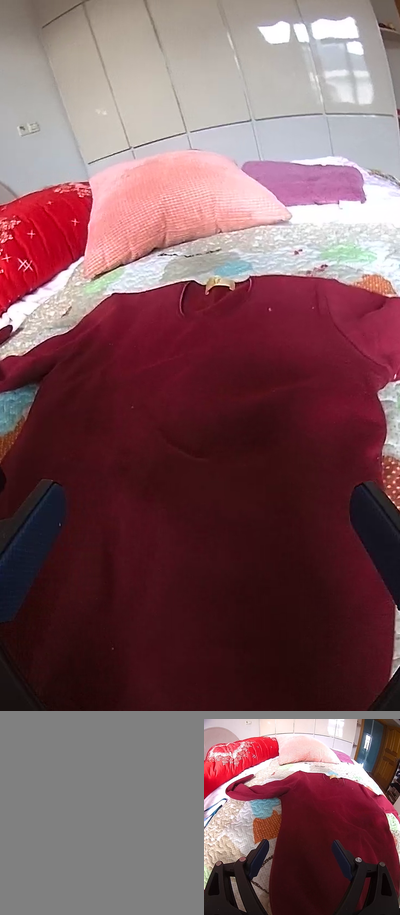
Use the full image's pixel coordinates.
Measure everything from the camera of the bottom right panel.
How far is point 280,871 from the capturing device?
0.140 metres

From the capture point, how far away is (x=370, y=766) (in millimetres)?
2160

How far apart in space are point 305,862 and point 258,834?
4.71 inches

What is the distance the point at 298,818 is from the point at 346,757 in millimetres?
826

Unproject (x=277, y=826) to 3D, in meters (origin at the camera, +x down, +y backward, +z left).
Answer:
(0.023, -0.210, 0.056)

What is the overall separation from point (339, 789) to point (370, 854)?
245 mm

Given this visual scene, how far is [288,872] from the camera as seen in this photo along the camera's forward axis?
0.457 feet

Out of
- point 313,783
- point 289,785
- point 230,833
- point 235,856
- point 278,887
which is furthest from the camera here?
point 313,783

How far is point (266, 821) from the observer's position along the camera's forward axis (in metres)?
0.220

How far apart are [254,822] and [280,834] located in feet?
0.278

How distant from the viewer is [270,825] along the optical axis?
0.211 m

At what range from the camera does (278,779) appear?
35.9 centimetres

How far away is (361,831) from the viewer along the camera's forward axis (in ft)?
0.660

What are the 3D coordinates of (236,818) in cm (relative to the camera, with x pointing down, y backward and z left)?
(0.3, -21.7, 18.7)

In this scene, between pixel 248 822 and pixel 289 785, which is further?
pixel 289 785

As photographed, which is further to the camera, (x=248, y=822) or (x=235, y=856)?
(x=248, y=822)

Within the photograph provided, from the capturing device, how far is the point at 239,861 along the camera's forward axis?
0.208ft
